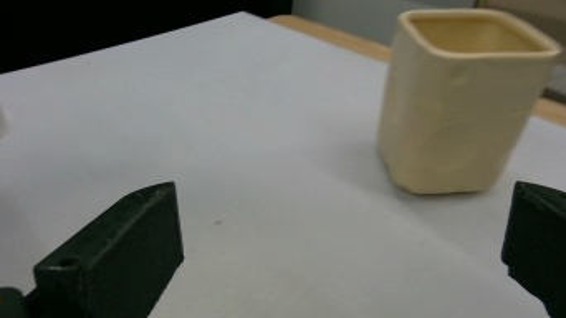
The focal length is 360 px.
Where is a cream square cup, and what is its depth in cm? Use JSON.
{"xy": [464, 98], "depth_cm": 20.5}
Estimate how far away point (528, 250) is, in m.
0.085
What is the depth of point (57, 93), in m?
0.371
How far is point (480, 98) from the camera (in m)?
0.206
